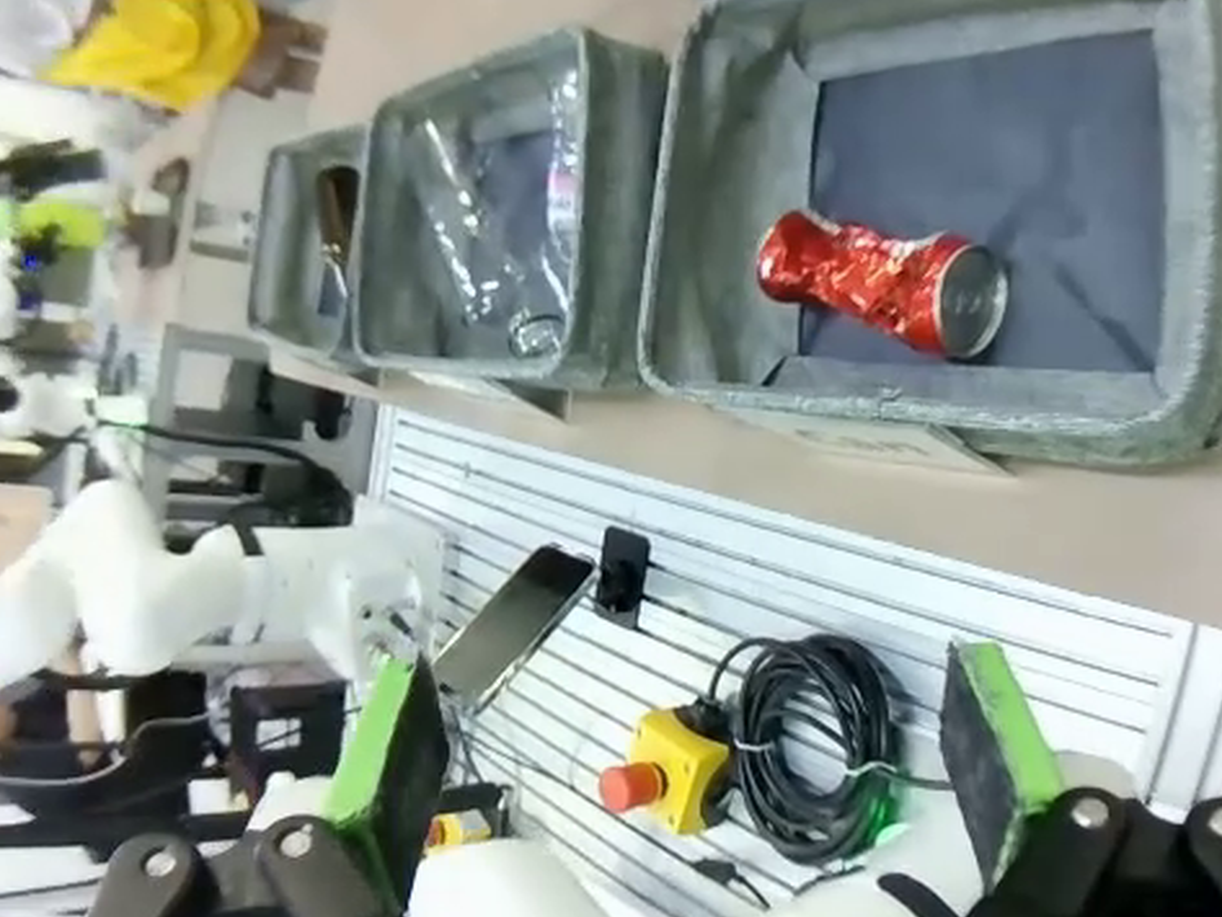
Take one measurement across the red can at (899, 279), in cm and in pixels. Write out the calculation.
Real size ≈ 12.1 cm
Endpoints: (768, 235), (1003, 314)
Size in pixels = √((1003 − 768)² + (314 − 235)²) = 248 px
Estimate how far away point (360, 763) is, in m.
0.116
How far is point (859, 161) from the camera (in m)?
0.484
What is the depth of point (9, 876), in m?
2.589
